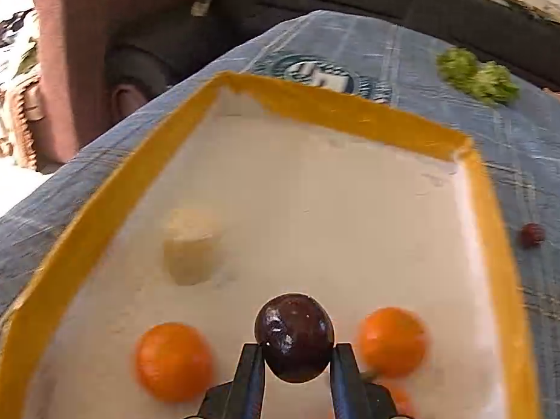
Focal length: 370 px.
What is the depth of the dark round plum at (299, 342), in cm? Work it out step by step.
Physical span ≈ 2.9 cm
Endpoints: (278, 295), (315, 378)
Span in pixels = √((315 - 278)² + (378 - 295)²) = 91 px
Distance from the camera = focal length · physical span / span in pixels = 370 · 2.9 / 91 = 11.8 cm
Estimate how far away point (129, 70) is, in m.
1.08
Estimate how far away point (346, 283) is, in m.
0.21
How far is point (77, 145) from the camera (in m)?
1.18
